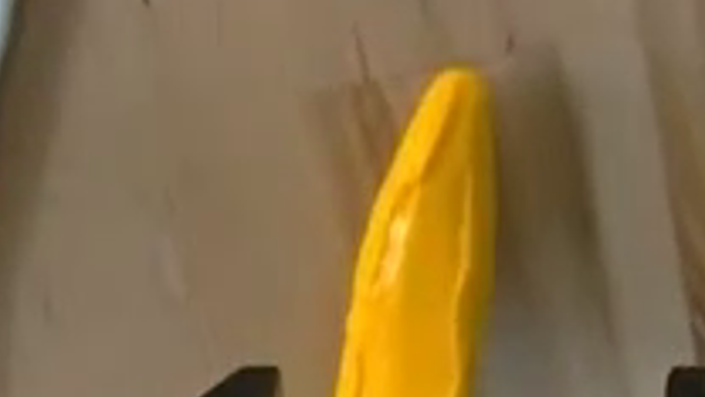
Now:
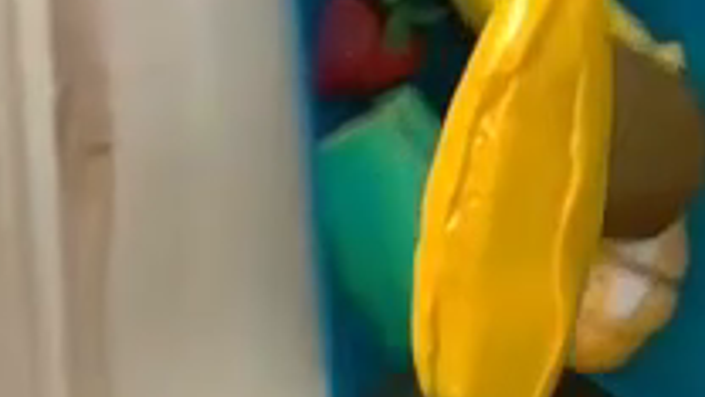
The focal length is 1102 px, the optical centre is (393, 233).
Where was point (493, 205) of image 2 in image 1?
moved
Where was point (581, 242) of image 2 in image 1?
moved
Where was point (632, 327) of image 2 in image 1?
out of view
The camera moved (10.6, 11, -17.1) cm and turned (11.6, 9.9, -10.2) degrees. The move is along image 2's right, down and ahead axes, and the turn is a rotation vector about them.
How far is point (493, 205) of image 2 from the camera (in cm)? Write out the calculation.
Same point in image 1: it moved, so can't triangulate
Depth by eye ≈ 9.2 cm
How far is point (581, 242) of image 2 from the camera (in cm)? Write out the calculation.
Same point in image 1: it moved, so can't triangulate
Depth by eye ≈ 9.4 cm
